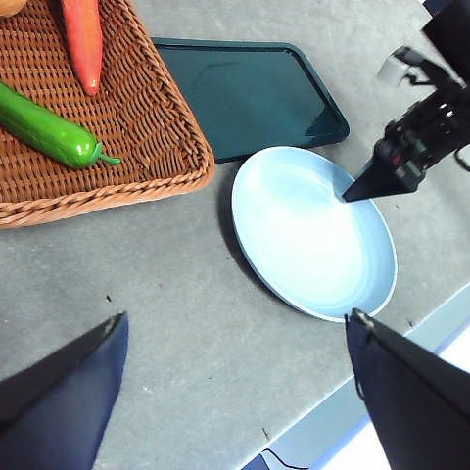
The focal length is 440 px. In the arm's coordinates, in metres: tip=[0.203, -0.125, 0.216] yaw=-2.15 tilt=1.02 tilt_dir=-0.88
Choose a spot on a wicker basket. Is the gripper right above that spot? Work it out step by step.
Wicker basket: at (145, 166)
Where the gripper would land: (101, 442)
Error right in the picture: about -0.004 m
Error up in the picture: about 0.217 m
Picture right, in the arm's axes = (cos(yaw), sin(yaw)) = (cos(-2.15), sin(-2.15)) = (-0.547, -0.837)
Picture up, in the arm's axes = (-sin(yaw), cos(yaw)) = (0.837, -0.547)
Move = error right * picture right + error up * picture up = -0.004 * (-0.547, -0.837) + 0.217 * (0.837, -0.547) = (0.184, -0.115) m
New position = tip + move = (0.203, -0.125) + (0.184, -0.115) = (0.387, -0.240) m
Length of the move = sqrt(0.184^2 + (-0.115)^2) = 0.217 m
Lined up (within 0.02 m)? 0.217 >= 0.02, so no
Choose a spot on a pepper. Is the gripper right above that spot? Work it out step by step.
Pepper: at (18, 110)
Where the gripper would land: (101, 442)
Error right in the picture: about -0.106 m
Error up in the picture: about 0.209 m
Picture right, in the arm's axes = (cos(yaw), sin(yaw)) = (cos(-2.15), sin(-2.15)) = (-0.547, -0.837)
Picture up, in the arm's axes = (-sin(yaw), cos(yaw)) = (0.837, -0.547)
Move = error right * picture right + error up * picture up = -0.106 * (-0.547, -0.837) + 0.209 * (0.837, -0.547) = (0.233, -0.026) m
New position = tip + move = (0.203, -0.125) + (0.233, -0.026) = (0.436, -0.151) m
Length of the move = sqrt(0.233^2 + (-0.026)^2) = 0.234 m
Lined up (within 0.02 m)? 0.234 >= 0.02, so no
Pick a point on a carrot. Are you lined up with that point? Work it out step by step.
Carrot: at (83, 41)
Where the gripper would land: (101, 442)
Error right in the picture: about -0.078 m
Error up in the picture: about 0.311 m
Picture right, in the arm's axes = (cos(yaw), sin(yaw)) = (cos(-2.15), sin(-2.15)) = (-0.547, -0.837)
Picture up, in the arm's axes = (-sin(yaw), cos(yaw)) = (0.837, -0.547)
Move = error right * picture right + error up * picture up = -0.078 * (-0.547, -0.837) + 0.311 * (0.837, -0.547) = (0.303, -0.105) m
New position = tip + move = (0.203, -0.125) + (0.303, -0.105) = (0.506, -0.230) m
Length of the move = sqrt(0.303^2 + (-0.105)^2) = 0.321 m
Lined up (within 0.02 m)? 0.321 >= 0.02, so no
